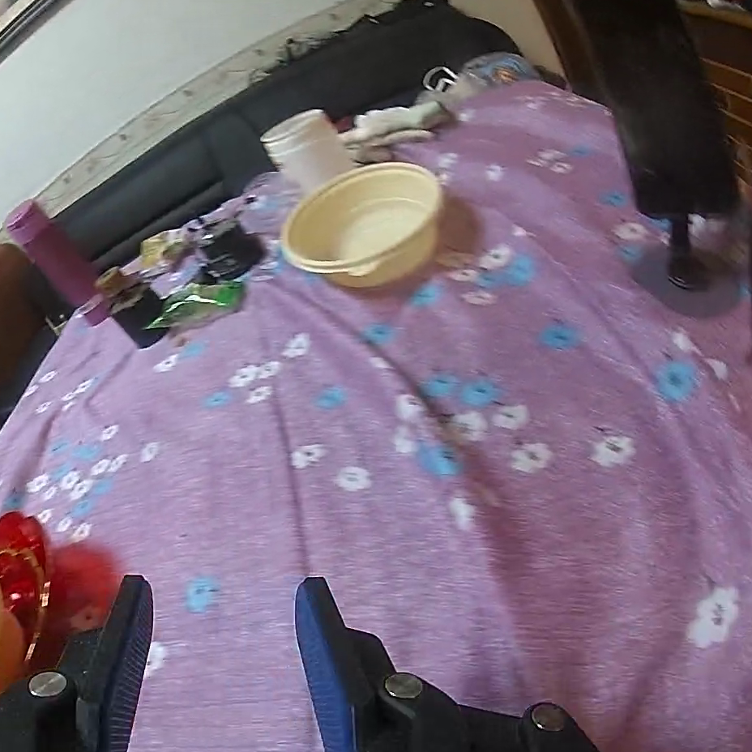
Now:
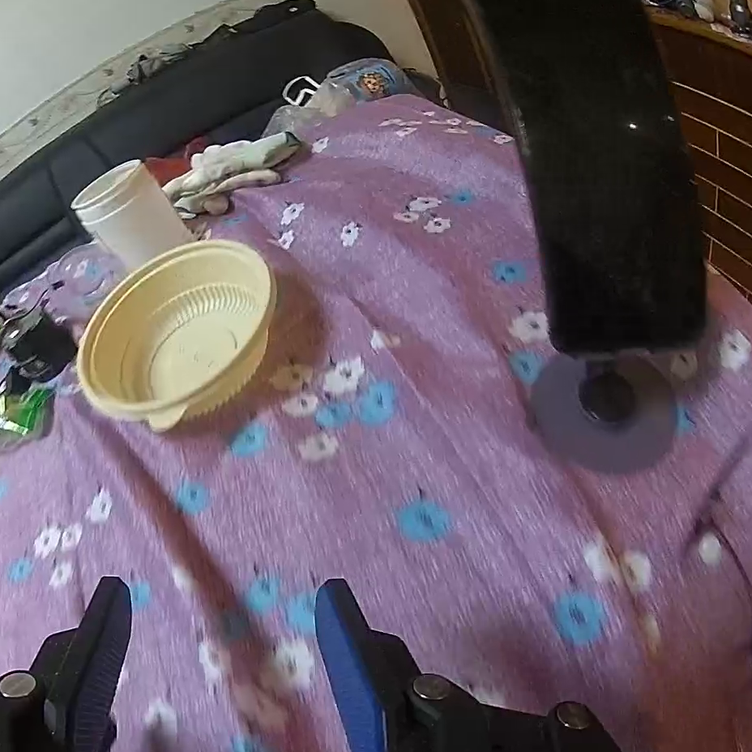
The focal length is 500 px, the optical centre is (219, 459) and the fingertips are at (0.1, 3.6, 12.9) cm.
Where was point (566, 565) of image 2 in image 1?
[661, 347]
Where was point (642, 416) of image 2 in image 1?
[714, 287]
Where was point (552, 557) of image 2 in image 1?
[651, 344]
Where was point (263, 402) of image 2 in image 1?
[434, 273]
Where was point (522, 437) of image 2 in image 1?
[627, 281]
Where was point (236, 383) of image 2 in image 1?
[412, 260]
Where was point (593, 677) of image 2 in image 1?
[692, 419]
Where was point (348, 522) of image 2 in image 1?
[504, 339]
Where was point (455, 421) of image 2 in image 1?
[578, 273]
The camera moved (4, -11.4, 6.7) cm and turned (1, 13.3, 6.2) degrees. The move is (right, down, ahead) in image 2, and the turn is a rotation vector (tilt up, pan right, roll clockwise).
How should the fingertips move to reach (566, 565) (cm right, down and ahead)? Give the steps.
Same point in image 1: (661, 347)
Lens distortion: too large to triangulate
Estimated depth ≈ 15.3 cm
Right of the camera ≈ 13.2 cm
Down from the camera ≈ 4.0 cm
Offset = (right, down, depth) − fingertips = (13.2, 4.0, 15.3) − (0.1, 3.6, 12.9) = (13.1, 0.4, 2.4) cm
Would closing now pinch that exact spot? no
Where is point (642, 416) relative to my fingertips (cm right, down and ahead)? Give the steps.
Same point in image 1: (714, 287)
Lens distortion: too large to triangulate
Estimated depth ≈ 17.6 cm
Right of the camera ≈ 20.5 cm
Down from the camera ≈ -2.1 cm
Offset = (right, down, depth) − fingertips = (20.5, -2.1, 17.6) − (0.1, 3.6, 12.9) = (20.4, -5.7, 4.7) cm
Would closing now pinch that exact spot? no
